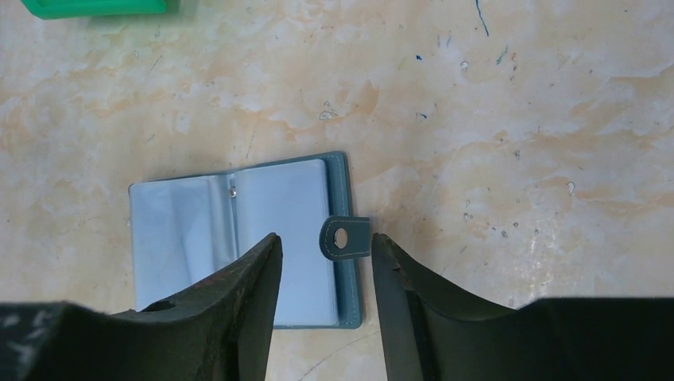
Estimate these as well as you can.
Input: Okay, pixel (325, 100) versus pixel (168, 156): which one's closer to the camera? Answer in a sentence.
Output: Pixel (325, 100) is nearer.
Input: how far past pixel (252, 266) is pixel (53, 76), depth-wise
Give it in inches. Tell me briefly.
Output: Roughly 7.4 in.
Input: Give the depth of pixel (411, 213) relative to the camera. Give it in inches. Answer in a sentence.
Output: It's roughly 7.7 in from the lens.
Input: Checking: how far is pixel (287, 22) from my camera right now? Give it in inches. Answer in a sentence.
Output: I'd say 8.8 in.
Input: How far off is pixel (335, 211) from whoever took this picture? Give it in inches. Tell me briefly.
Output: 7.9 in.
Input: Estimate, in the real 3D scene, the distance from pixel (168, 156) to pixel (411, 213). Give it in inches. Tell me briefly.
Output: Close to 7.0 in.
